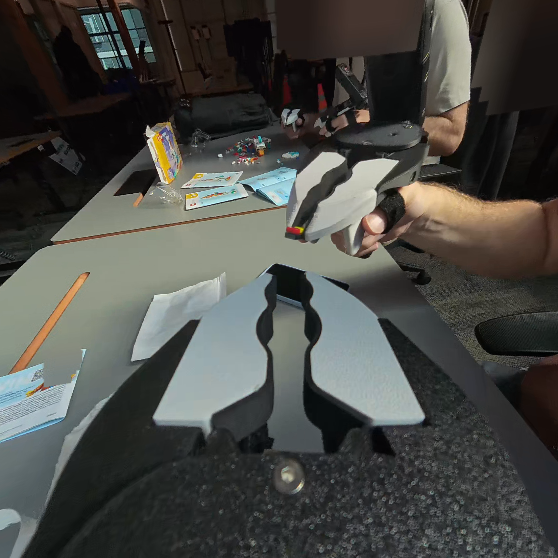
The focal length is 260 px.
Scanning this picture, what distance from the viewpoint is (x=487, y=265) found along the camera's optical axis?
320 mm

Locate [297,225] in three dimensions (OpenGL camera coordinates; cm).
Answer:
(1.3, 3.5, -17.9)

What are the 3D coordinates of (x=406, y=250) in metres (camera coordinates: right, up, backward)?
(0.817, 0.180, -1.662)

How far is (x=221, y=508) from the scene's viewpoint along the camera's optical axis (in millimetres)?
44

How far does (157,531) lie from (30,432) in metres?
0.392

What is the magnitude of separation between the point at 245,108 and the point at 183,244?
3.522 feet

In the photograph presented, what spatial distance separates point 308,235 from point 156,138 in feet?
2.940

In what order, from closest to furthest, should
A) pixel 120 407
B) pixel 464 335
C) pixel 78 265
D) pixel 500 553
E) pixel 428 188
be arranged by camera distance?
pixel 500 553
pixel 120 407
pixel 428 188
pixel 78 265
pixel 464 335

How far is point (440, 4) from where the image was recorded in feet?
2.184

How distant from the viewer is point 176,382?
7.2 cm

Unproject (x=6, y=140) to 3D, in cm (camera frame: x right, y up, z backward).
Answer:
(-231.7, 117.2, -244.9)

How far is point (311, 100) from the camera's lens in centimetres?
151.4

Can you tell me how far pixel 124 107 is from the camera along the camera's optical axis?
166.78 inches

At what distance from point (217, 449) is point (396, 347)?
5.8 centimetres

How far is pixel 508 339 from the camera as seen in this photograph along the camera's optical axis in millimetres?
434

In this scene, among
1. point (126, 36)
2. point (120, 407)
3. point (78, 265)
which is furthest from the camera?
point (126, 36)

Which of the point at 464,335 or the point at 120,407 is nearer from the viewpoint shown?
the point at 120,407

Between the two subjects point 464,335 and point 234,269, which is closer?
point 234,269

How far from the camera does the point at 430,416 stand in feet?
0.198

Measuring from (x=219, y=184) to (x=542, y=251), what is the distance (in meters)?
0.793

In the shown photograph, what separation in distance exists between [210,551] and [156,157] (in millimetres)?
997

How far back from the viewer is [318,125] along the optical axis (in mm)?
816
